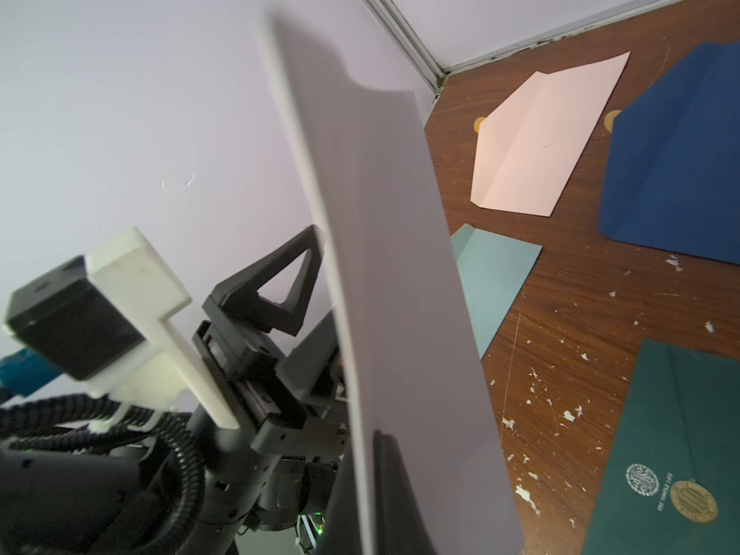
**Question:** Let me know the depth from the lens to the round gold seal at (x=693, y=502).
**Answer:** 0.248 m

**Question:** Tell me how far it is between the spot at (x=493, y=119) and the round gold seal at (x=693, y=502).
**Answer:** 0.550 m

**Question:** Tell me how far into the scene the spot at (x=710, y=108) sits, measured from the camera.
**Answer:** 0.339 m

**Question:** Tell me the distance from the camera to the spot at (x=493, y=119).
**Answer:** 0.581 m

